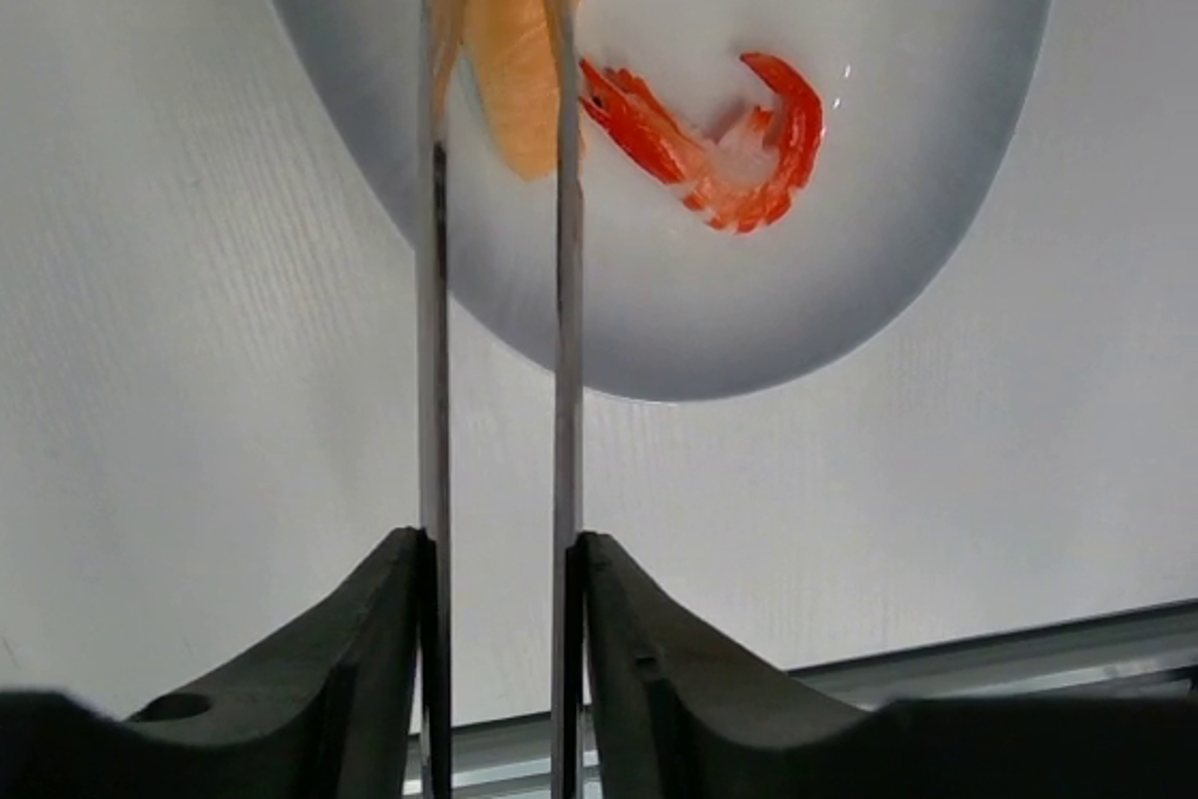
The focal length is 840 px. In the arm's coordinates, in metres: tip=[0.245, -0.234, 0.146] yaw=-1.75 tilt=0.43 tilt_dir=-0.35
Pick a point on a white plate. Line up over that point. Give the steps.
White plate: pixel (910, 22)
Spot straight below the gripper: (480, 326)
Offset right in the image ≈ 0.118 m
Offset up in the image ≈ 0.091 m
Image right, in the arm's axes = (cos(yaw), sin(yaw)) = (cos(-1.75), sin(-1.75)) = (-0.178, -0.984)
Image up, in the arm's axes = (-sin(yaw), cos(yaw)) = (0.984, -0.178)
Move = offset right * image right + offset up * image up = 0.118 * (-0.178, -0.984) + 0.091 * (0.984, -0.178) = (0.069, -0.132) m
Target = tip + move = (0.245, -0.234) + (0.069, -0.132) = (0.314, -0.366) m
Length of the move = sqrt(0.069^2 + (-0.132)^2) = 0.149 m
Already lined up (within 0.02 m)? 0.149 >= 0.02, so no
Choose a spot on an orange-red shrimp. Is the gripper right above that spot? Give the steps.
Orange-red shrimp: pixel (739, 176)
Spot straight below the gripper: (480, 326)
Offset right in the image ≈ 0.075 m
Offset up in the image ≈ 0.049 m
Image right, in the arm's axes = (cos(yaw), sin(yaw)) = (cos(-1.75), sin(-1.75)) = (-0.178, -0.984)
Image up, in the arm's axes = (-sin(yaw), cos(yaw)) = (0.984, -0.178)
Move = offset right * image right + offset up * image up = 0.075 * (-0.178, -0.984) + 0.049 * (0.984, -0.178) = (0.035, -0.083) m
Target = tip + move = (0.245, -0.234) + (0.035, -0.083) = (0.280, -0.317) m
Length of the move = sqrt(0.035^2 + (-0.083)^2) = 0.090 m
Lined up (within 0.02 m)? 0.090 >= 0.02, so no
